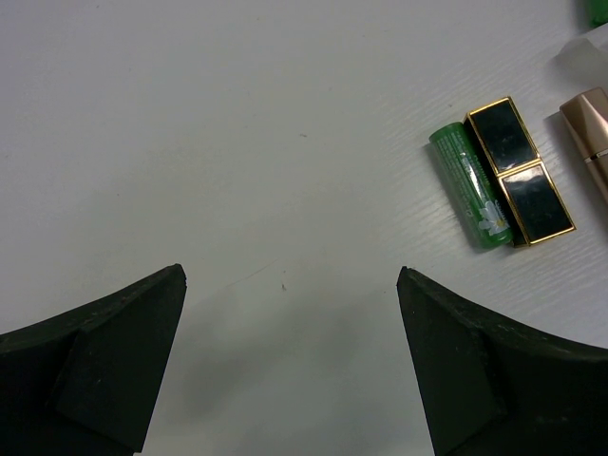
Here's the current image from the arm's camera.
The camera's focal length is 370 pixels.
[request] If the rose-gold lipstick tube near (585, 111) is tapped gently on its left side as the camera sees it, so it shifts a bit, are the green daisy-print tube near (476, 197) and the rose-gold lipstick tube near (585, 111) further apart or closer together afterwards?
[reply] further apart
[request] Which side of the image, left or right, is farther from the green daisy-print tube near (476, 197)?
[reply] left
[request] If a left-to-right scan line sweeps across the photo, does it pass the gripper before or after the rose-gold lipstick tube near (585, 111)?
[reply] before
[request] Reading the image from its top edge downward, does the green daisy-print tube near (476, 197) come after the rose-gold lipstick tube near (585, 111)?
[reply] yes
